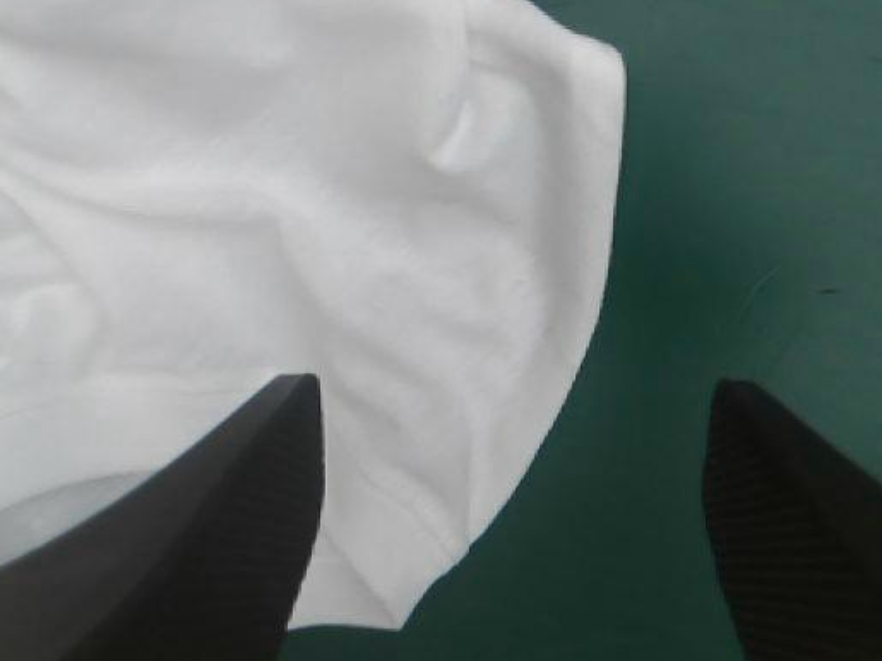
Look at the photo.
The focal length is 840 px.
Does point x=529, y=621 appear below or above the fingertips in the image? below
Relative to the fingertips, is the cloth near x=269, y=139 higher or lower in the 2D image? higher
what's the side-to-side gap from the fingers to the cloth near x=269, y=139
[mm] 62 mm to the left
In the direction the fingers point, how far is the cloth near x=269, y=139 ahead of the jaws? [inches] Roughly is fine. 4 in
